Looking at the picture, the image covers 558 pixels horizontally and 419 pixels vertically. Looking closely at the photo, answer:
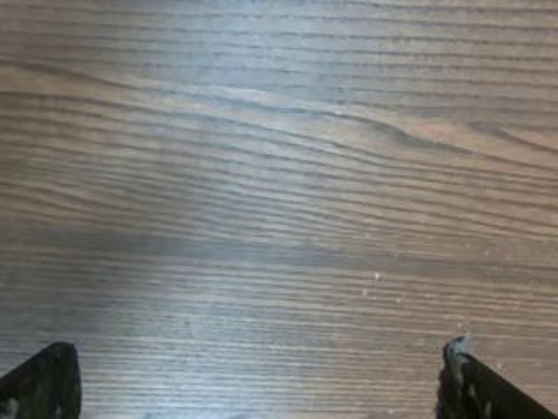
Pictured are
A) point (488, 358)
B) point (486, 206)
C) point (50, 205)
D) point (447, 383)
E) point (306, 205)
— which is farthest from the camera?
point (488, 358)

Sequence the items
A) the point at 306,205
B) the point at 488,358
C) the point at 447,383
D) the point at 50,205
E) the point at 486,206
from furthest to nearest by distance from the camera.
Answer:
the point at 488,358 → the point at 486,206 → the point at 306,205 → the point at 50,205 → the point at 447,383

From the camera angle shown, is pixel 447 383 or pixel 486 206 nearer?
pixel 447 383

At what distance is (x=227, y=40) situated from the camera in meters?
0.250

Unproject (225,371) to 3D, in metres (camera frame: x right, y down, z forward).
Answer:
(-0.027, 0.082, 0.286)

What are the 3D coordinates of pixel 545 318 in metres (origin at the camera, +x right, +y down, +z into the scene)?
(0.153, 0.063, 0.327)

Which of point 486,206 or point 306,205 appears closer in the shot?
point 306,205

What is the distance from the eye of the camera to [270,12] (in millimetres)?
252

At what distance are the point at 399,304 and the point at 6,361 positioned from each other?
0.196 metres

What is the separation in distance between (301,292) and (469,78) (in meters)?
0.139

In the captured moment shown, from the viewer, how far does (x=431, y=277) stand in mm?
303

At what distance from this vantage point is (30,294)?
0.254m

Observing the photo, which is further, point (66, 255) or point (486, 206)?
point (486, 206)

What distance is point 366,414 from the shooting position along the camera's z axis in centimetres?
31.2

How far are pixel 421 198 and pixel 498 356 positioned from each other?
10.9 centimetres

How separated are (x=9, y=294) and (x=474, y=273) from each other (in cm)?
23.6

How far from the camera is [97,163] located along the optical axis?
0.815 feet

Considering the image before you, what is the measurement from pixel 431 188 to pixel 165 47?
0.151 metres

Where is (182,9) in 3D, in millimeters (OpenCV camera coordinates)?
(-43, -89, 242)

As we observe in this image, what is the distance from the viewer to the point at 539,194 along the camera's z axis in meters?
0.308

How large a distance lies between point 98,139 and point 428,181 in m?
0.164

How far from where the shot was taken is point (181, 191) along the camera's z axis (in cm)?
26.0

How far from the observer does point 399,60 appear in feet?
0.892
